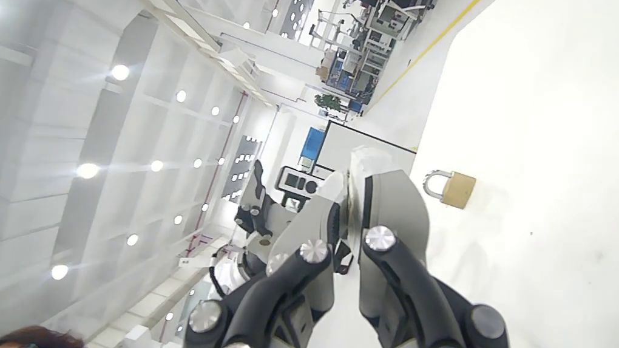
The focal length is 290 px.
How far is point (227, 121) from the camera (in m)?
6.436
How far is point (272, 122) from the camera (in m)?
6.665
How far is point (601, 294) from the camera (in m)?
0.172
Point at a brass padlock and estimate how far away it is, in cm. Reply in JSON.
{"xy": [458, 186], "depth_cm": 36.9}
